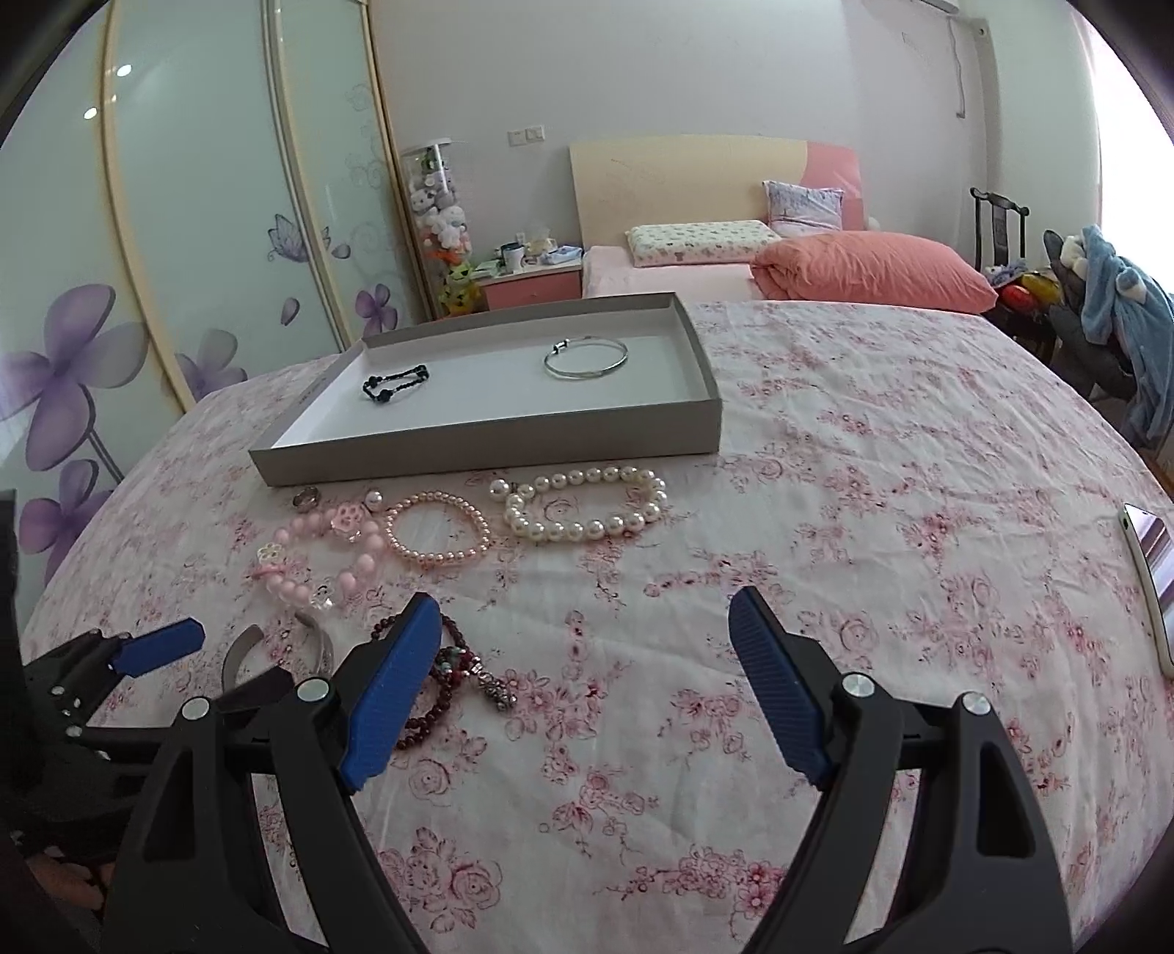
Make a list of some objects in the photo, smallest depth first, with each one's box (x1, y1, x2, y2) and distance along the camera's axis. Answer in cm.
1. dark red beaded bracelet: [371, 614, 517, 750]; 16.0 cm
2. silver bangle: [222, 610, 334, 693]; 17.8 cm
3. pink pearl bracelet: [384, 492, 492, 569]; 20.9 cm
4. pink pearl bracelet: [252, 503, 389, 608]; 23.1 cm
5. gray white box: [249, 294, 722, 487]; 33.4 cm
6. coral pillow: [752, 231, 996, 314]; 91.5 cm

